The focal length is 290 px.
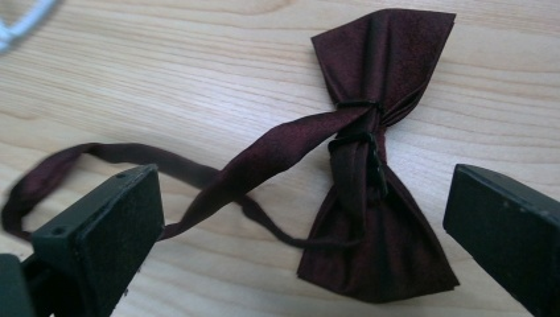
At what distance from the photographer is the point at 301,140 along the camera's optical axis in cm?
9.2

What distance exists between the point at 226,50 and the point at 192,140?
0.050m

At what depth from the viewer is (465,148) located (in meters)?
0.126

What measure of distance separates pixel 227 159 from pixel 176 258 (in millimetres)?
52

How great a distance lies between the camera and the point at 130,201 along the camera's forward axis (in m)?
0.073

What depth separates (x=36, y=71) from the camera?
161 mm

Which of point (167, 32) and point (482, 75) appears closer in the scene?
point (482, 75)

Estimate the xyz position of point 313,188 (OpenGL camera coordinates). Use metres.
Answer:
(0.016, -0.014, -0.131)

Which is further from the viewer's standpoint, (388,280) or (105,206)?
(388,280)

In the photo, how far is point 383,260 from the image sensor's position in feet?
0.363

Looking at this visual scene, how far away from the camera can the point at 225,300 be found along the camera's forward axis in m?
0.128

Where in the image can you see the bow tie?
[377,157]

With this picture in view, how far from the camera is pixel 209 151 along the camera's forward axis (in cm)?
14.0

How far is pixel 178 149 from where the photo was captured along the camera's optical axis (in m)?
0.143

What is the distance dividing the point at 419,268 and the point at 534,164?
0.069m

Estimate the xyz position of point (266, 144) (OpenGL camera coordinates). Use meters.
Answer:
(-0.004, 0.005, -0.097)

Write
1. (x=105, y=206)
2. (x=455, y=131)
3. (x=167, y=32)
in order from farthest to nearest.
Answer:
(x=167, y=32), (x=455, y=131), (x=105, y=206)

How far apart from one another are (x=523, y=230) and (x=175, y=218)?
128 mm
